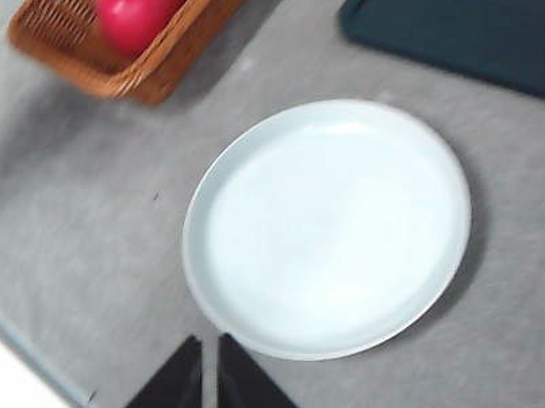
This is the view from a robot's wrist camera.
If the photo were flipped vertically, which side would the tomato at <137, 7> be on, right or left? Left
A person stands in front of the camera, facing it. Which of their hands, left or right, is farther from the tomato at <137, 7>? Left
